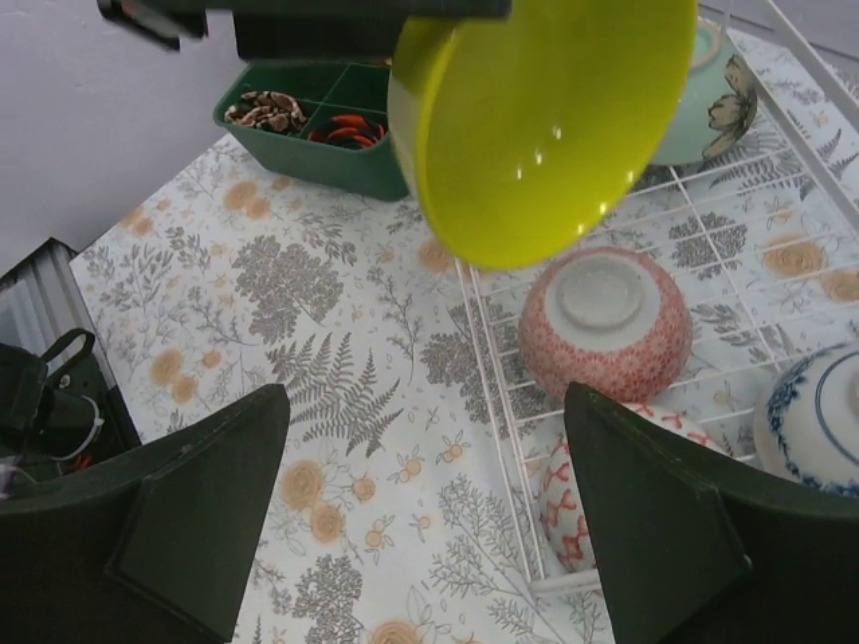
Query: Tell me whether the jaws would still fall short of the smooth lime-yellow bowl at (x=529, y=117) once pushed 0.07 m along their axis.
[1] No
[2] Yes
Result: [2] Yes
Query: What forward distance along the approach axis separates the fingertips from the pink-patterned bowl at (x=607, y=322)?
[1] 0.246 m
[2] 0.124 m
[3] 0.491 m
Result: [2] 0.124 m
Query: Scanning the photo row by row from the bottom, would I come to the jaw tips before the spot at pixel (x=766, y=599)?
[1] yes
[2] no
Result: [2] no
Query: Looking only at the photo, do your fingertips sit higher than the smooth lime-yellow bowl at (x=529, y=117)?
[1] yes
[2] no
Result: [2] no
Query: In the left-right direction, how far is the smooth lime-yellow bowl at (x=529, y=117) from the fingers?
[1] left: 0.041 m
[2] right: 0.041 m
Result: [2] right: 0.041 m
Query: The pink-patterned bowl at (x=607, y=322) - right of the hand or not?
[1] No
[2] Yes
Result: [2] Yes
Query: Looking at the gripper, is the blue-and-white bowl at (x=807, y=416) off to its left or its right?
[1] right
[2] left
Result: [1] right
